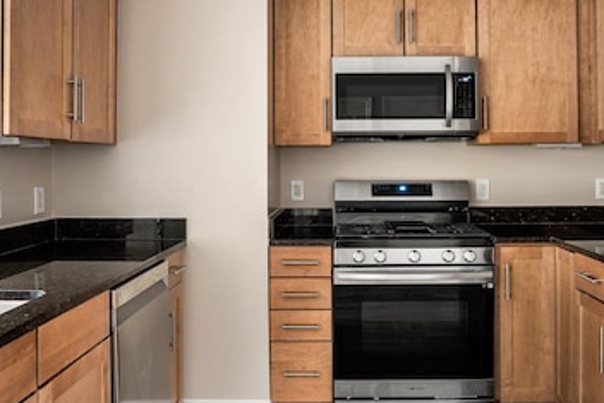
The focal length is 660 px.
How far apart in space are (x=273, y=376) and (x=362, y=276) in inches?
24.6

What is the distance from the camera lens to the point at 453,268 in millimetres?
3047

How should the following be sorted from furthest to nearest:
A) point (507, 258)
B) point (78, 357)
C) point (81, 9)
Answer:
1. point (507, 258)
2. point (81, 9)
3. point (78, 357)

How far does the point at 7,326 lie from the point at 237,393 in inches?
69.1

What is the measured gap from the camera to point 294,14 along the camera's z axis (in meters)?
3.33

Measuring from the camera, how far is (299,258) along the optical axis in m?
3.11

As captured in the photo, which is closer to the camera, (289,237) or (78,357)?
(78,357)

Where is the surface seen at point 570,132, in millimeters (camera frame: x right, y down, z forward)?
(1394, -355, 3309)

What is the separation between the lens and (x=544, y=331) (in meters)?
3.12

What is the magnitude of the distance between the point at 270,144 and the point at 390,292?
90 cm

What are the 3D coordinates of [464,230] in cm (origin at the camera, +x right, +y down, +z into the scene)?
(81, 14, 324)

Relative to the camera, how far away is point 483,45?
3297 millimetres

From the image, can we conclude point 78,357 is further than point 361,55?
No

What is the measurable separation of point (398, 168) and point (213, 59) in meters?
1.23

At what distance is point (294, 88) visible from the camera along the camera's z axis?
3.36 metres

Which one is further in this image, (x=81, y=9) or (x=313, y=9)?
(x=313, y=9)

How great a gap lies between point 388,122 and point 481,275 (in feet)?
2.87

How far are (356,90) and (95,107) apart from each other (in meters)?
1.25

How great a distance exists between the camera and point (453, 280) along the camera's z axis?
3050mm

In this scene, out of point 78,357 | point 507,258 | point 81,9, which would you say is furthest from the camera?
point 507,258

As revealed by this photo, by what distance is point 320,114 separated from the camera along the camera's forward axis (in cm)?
335

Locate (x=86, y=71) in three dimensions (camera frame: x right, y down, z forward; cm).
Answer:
(-88, -54, 272)

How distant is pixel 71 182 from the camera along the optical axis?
3189 mm
